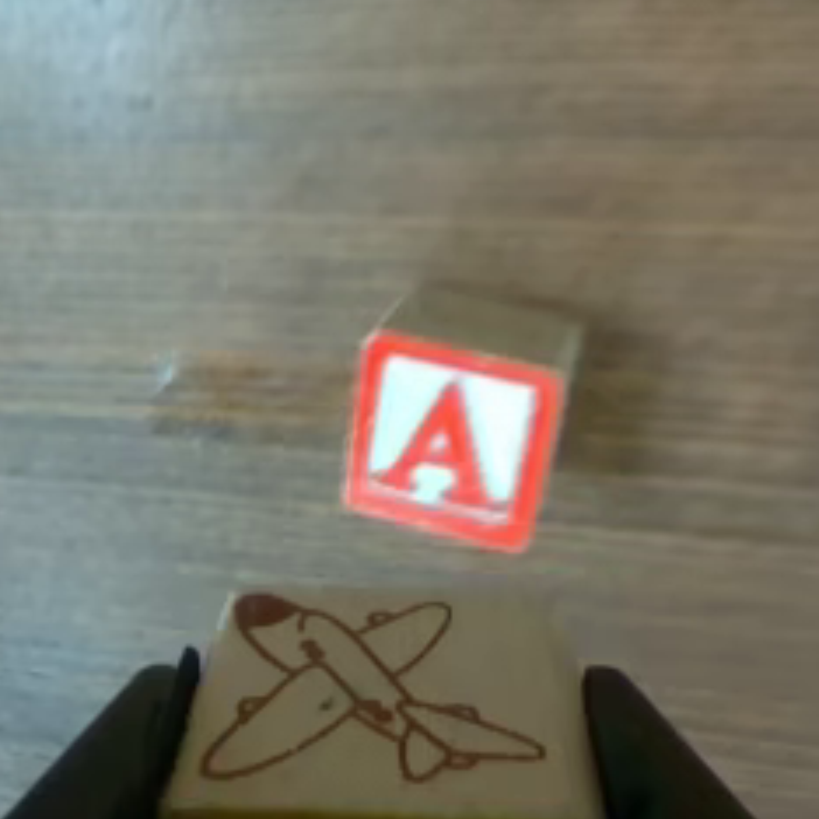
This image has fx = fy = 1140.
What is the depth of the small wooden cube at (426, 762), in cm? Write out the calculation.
Physical size ≈ 2.9 cm
Endpoints: (180, 762), (593, 762)
Size in pixels = 593 - 180 = 413 px
Distance from the camera = focal length · physical size / size in pixels = 1140 · 2.9 / 413 = 8.0 cm
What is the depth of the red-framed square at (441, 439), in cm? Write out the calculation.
Physical size ≈ 3.0 cm
Endpoints: (356, 420), (551, 465)
Size in pixels = √((551 - 356)² + (465 - 420)²) = 200 px
Distance from the camera = focal length · physical size / size in pixels = 1140 · 3.0 / 200 = 17.1 cm
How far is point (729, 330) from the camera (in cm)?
18.5
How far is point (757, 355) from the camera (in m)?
0.185
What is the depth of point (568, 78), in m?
0.181
